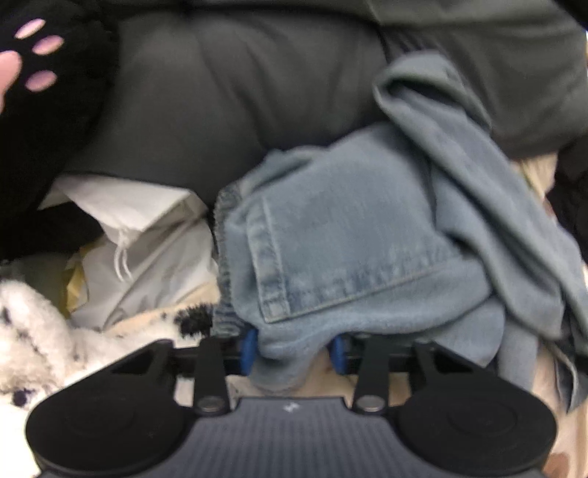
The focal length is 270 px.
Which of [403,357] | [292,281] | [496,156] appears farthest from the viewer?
[496,156]

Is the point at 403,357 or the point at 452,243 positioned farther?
the point at 452,243

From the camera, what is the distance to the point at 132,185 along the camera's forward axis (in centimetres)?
19.1

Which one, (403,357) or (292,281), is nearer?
(403,357)

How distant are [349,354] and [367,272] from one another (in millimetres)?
62

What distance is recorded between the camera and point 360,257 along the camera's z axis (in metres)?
0.150

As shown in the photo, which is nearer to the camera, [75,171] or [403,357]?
[403,357]

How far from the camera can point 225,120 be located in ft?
0.627

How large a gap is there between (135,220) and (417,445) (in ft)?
0.713

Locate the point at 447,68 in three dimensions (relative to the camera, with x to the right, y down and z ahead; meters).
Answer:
(0.143, -0.172, 0.176)

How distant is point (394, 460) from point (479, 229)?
17.4 centimetres

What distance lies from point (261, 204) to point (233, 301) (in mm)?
60

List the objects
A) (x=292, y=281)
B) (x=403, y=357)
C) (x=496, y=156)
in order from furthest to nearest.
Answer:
1. (x=496, y=156)
2. (x=292, y=281)
3. (x=403, y=357)

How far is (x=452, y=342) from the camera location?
0.144m

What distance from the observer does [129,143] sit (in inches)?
6.74

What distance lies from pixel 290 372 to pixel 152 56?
0.234m

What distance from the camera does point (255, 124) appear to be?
0.205 m

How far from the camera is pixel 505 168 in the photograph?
0.172 metres

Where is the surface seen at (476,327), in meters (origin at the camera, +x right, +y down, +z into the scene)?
(0.122, 0.048, 0.146)

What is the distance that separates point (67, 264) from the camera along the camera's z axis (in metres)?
0.206

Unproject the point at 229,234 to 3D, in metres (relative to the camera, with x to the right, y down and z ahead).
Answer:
(-0.039, -0.012, 0.163)

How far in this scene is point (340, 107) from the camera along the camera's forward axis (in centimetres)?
22.9

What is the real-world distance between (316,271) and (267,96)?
0.154 meters
